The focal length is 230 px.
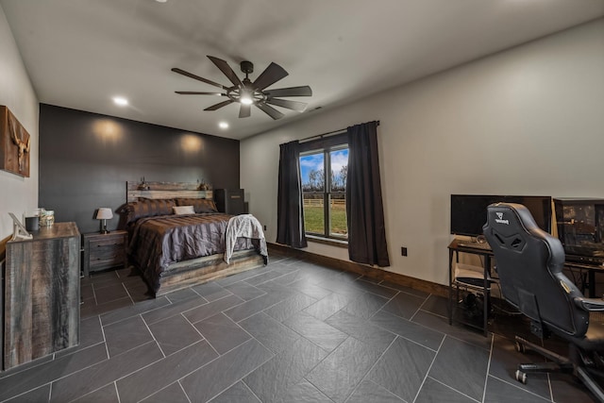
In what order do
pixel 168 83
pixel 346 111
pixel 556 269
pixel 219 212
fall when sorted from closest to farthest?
pixel 556 269 → pixel 168 83 → pixel 346 111 → pixel 219 212

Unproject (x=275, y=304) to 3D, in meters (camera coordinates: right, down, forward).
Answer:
(-0.31, 1.17, 2.58)

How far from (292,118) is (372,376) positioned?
4.06 metres

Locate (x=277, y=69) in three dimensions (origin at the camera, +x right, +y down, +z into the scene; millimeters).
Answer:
(-214, -1176, 2018)

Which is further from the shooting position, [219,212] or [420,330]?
[219,212]

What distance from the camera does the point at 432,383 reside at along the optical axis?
1.50 metres

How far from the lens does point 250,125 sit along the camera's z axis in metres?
4.74

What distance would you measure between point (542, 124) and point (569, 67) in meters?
0.50

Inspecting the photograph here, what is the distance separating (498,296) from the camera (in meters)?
2.43

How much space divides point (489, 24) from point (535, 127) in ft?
3.50

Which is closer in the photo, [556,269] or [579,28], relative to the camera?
[556,269]

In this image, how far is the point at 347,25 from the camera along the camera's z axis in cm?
199

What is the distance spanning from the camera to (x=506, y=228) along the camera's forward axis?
5.14 ft

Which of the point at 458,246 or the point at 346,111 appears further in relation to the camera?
the point at 346,111

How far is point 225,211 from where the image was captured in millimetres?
5148

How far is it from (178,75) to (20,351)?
293 cm

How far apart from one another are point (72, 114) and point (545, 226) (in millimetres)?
6510

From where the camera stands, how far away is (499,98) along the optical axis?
2.38 meters

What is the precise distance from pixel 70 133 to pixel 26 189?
62.9 inches

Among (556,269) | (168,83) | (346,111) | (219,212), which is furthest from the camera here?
(219,212)

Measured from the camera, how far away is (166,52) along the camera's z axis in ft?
7.70

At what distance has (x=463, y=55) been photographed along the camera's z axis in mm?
2412

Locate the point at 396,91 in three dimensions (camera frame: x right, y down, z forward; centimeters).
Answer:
(131, -153, 313)
